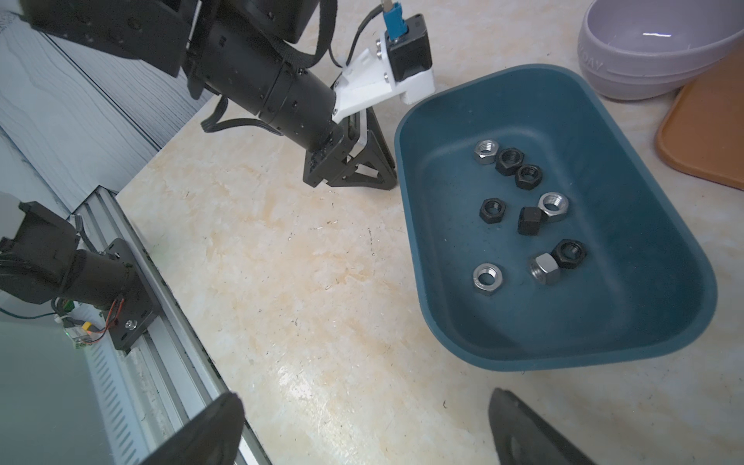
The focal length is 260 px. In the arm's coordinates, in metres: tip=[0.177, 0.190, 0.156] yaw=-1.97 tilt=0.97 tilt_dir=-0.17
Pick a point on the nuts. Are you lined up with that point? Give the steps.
Nuts: at (529, 219)
Going straight down, the gripper lands at: (423, 394)
Error right in the image ≈ 0.105 m
Error up in the image ≈ 0.126 m
Image right, in the arm's axes = (cos(yaw), sin(yaw)) = (cos(-1.97), sin(-1.97)) = (-0.389, -0.921)
Image up, in the arm's axes = (-sin(yaw), cos(yaw)) = (0.921, -0.389)
Move = error right × image right + error up × image up = 0.105 × (-0.389, -0.921) + 0.126 × (0.921, -0.389) = (0.075, -0.146) m
Target = tip + move = (0.177, 0.190) + (0.075, -0.146) = (0.252, 0.044) m
Distance to move = √(0.075² + (-0.146)²) = 0.164 m
Lined up (within 0.02 m)? 0.164 ≥ 0.02, so no
